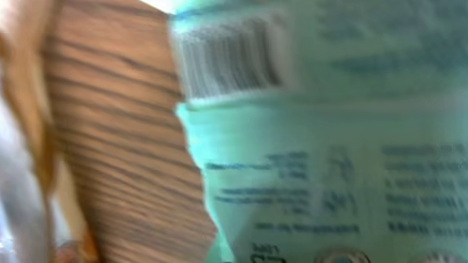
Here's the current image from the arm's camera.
[request] Could you tell me the width of the barcode at 231,53?
[reply] 1.7 centimeters
[request] How far away from the viewer does the barcode at 231,53 sit?
[A] 8.5 centimeters
[B] 3.9 centimeters
[C] 40.2 centimeters
[D] 18.4 centimeters
[reply] A
[request] Find the distance between the teal packet at 393,112 and the barcode at 231,53.
[A] 7.0 centimeters
[B] 20.6 centimeters
[C] 12.0 centimeters
[D] 4.1 centimeters
[reply] D
[request] How far away from the viewer does the teal packet sit?
[A] 7.9 centimeters
[B] 3.9 centimeters
[reply] A
